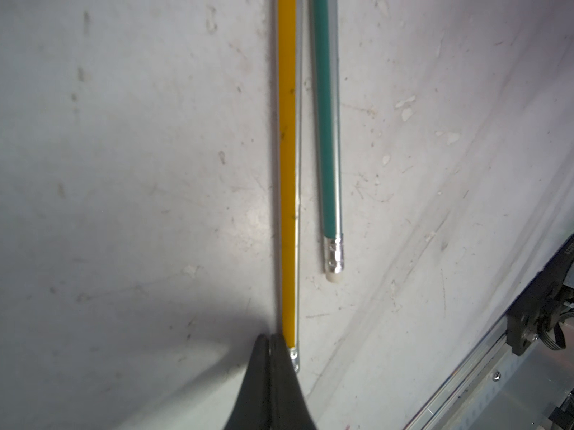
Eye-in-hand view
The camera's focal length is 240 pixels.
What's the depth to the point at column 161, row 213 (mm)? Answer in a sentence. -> In camera coordinates, the point at column 161, row 213 has a depth of 66 millimeters.
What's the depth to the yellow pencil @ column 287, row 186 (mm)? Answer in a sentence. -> In camera coordinates, the yellow pencil @ column 287, row 186 has a depth of 79 millimeters.
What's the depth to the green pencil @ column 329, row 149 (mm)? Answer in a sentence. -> In camera coordinates, the green pencil @ column 329, row 149 has a depth of 82 millimeters.
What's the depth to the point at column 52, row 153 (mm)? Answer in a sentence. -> In camera coordinates, the point at column 52, row 153 has a depth of 51 millimeters.
